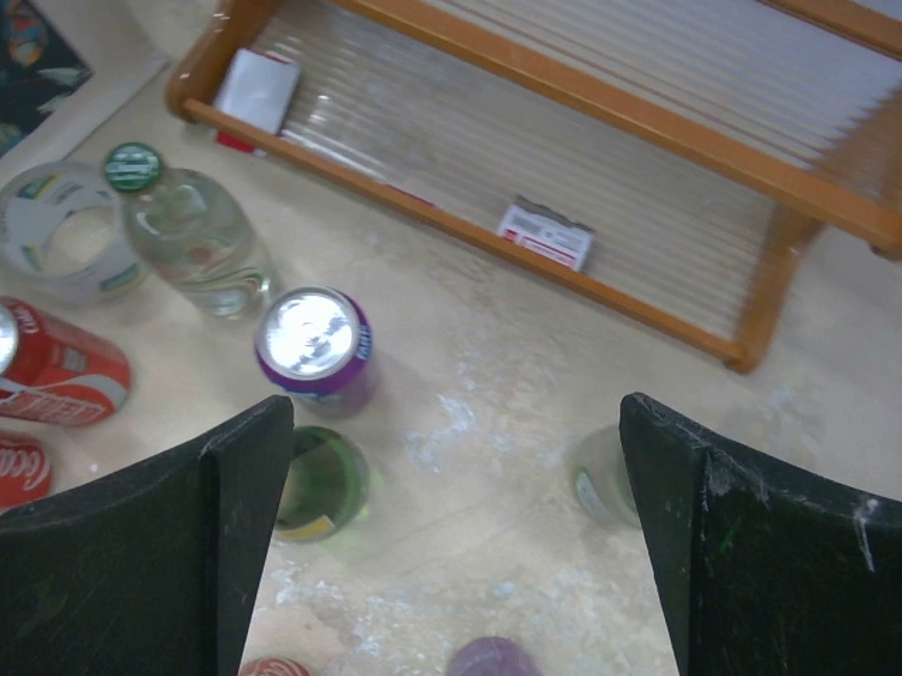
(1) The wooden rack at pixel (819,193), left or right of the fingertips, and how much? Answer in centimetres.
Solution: It comes to 19.5 cm right.
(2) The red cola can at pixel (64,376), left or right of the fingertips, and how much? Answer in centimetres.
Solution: It comes to 23.2 cm left.
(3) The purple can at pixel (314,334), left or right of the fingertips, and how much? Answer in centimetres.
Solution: It comes to 7.8 cm left.
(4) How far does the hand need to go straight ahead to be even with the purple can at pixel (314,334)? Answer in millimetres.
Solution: That'd be 113 mm.
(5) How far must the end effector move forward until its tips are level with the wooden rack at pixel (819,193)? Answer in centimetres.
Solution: 16.7 cm more.
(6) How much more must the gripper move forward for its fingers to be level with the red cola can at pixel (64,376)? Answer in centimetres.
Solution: 10.6 cm in the pointing direction.
